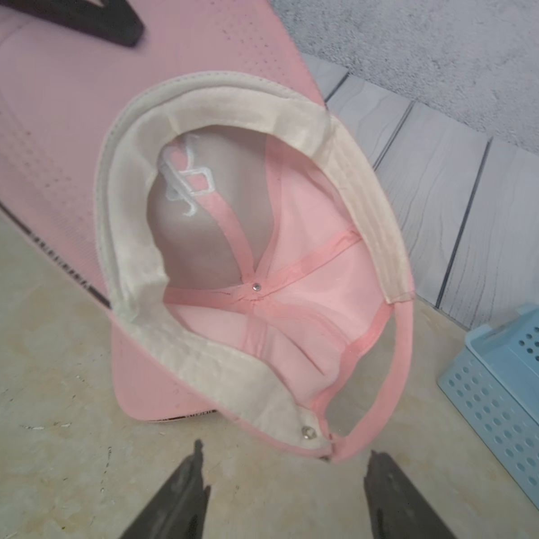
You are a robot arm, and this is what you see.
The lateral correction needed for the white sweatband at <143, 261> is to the left.
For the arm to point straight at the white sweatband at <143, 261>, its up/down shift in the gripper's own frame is 1.4 inches up.
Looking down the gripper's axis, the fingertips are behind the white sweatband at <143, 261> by 2.7 inches.
